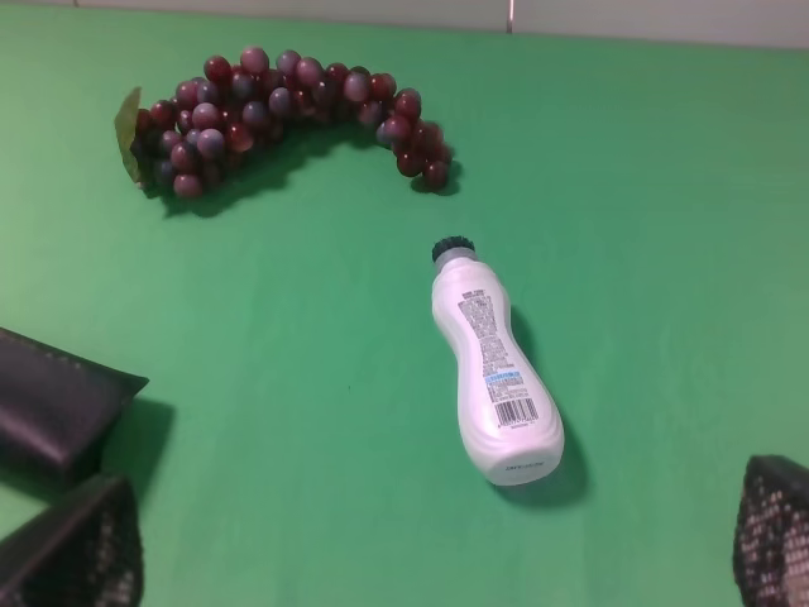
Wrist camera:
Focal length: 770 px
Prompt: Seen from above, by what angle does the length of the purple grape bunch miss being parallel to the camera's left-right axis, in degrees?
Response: 2°

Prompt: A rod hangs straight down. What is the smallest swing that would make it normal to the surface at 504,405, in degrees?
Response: 4°

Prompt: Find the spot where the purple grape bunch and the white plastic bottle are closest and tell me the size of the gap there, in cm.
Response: 7.3 cm

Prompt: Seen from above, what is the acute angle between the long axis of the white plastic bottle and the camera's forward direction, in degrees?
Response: 11°

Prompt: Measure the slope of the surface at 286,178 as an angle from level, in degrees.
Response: 0°

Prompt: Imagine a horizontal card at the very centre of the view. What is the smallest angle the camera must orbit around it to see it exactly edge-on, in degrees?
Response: 50°

